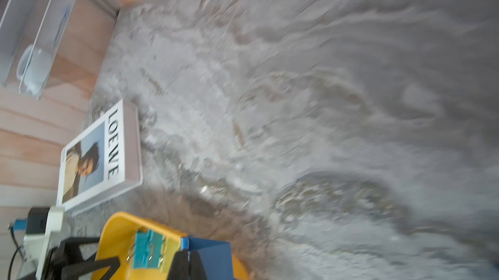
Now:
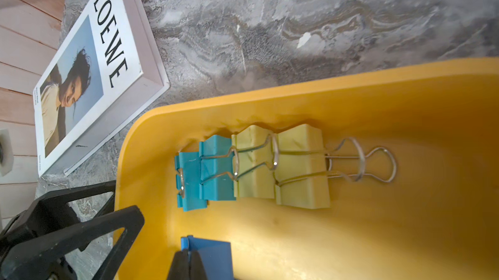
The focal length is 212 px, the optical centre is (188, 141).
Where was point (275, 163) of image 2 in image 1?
hidden
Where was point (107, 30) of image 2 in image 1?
[112, 140]
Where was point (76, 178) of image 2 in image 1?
[80, 219]
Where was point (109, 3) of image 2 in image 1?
[116, 122]
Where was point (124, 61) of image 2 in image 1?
[117, 166]
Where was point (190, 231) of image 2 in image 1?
[137, 279]
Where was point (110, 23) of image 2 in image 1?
[114, 136]
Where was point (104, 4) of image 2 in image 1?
[114, 121]
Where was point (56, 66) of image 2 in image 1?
[79, 142]
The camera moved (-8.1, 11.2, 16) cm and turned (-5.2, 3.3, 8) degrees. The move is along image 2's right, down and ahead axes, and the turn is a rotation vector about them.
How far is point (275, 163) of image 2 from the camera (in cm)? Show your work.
Match in image 1: hidden, so can't triangulate
Depth ≈ 15.8 cm
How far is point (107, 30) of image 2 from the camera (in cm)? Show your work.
Match in image 1: (112, 140)
Lens distortion: small, but non-square pixels can throw off triangulation
Depth ≈ 26.7 cm
